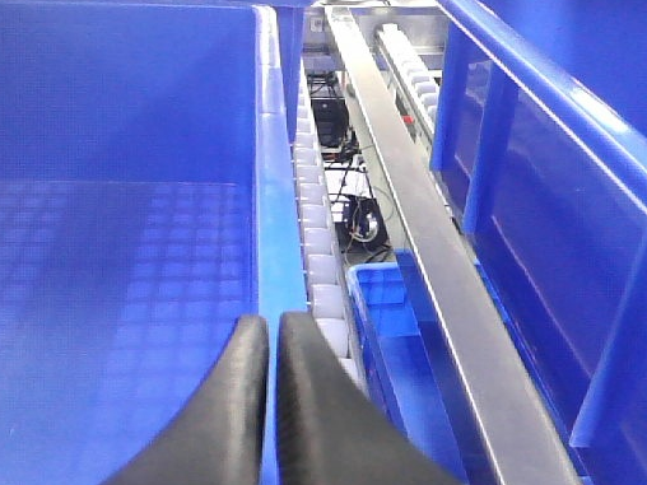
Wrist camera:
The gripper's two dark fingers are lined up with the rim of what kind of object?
A blue plastic bin

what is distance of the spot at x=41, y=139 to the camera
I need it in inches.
Close to 19.8 inches.

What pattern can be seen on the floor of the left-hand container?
Its floor has a faint grid pattern of squares.

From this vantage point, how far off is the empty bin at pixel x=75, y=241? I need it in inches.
Roughly 18.3 inches.

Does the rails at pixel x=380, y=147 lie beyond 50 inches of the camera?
no

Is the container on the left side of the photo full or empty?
The visible part of the container on the left is empty.

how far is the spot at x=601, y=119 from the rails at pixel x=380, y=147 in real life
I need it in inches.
About 11.9 inches apart.

